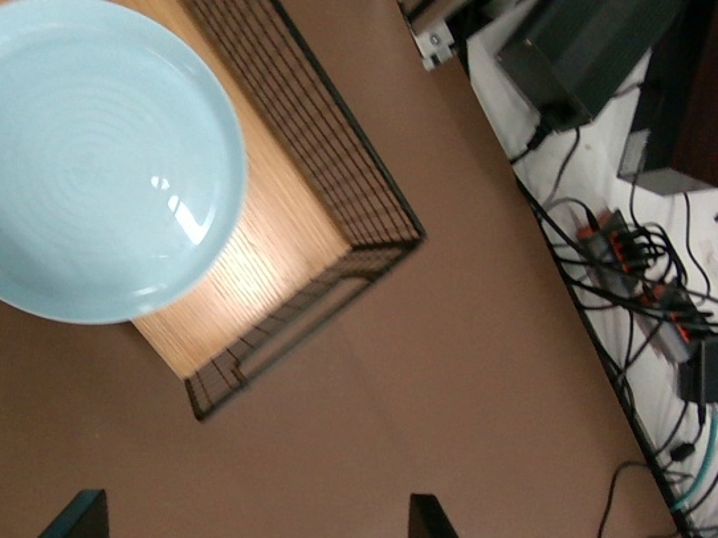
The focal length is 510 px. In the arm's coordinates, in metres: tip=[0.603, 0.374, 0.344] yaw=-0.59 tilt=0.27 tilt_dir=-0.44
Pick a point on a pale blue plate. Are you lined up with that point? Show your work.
Pale blue plate: pixel (74, 145)
Going straight down, the gripper lands at: (187, 356)
Gap right in the image ≈ -0.074 m
Gap up in the image ≈ 0.154 m
Image right, in the arm's axes = (cos(yaw), sin(yaw)) = (cos(-0.59), sin(-0.59)) = (0.831, -0.556)
Image up, in the arm's axes = (-sin(yaw), cos(yaw)) = (0.556, 0.831)
Move = gap right × image right + gap up × image up = -0.074 × (0.831, -0.556) + 0.154 × (0.556, 0.831) = (0.024, 0.169) m
Target = tip + move = (0.603, 0.374) + (0.024, 0.169) = (0.627, 0.543) m
Distance to move = √(0.024² + 0.169²) = 0.171 m
Lined up (within 0.02 m)? 0.171 ≥ 0.02, so no
